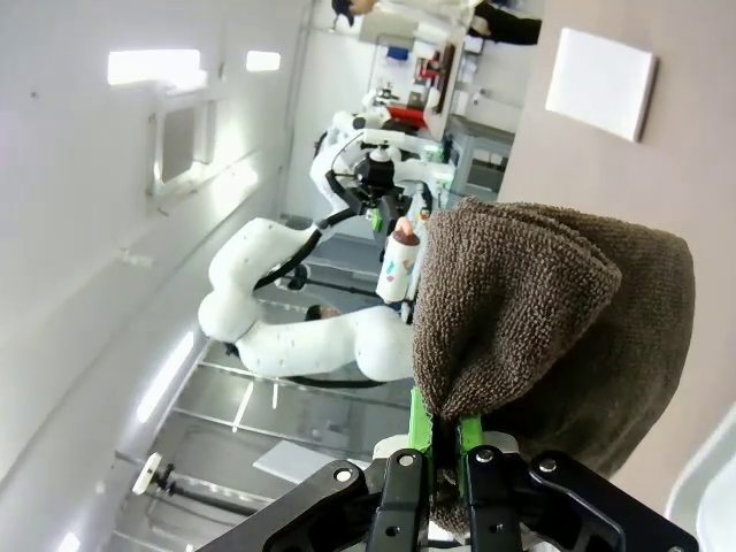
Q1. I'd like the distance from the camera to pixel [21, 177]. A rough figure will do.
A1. Relative to the camera, pixel [21, 177] sits at a depth of 1.30 metres.

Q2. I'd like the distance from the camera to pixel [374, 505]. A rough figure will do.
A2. Relative to the camera, pixel [374, 505] sits at a depth of 0.10 metres.

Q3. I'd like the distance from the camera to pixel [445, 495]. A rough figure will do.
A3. Relative to the camera, pixel [445, 495] sits at a depth of 0.11 metres.

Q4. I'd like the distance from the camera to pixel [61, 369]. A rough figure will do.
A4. Relative to the camera, pixel [61, 369] sits at a depth of 1.81 metres.

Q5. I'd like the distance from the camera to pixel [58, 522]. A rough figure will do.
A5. Relative to the camera, pixel [58, 522] sits at a depth of 1.74 metres.

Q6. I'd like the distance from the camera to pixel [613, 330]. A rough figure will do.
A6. Relative to the camera, pixel [613, 330] sits at a depth of 0.12 metres.

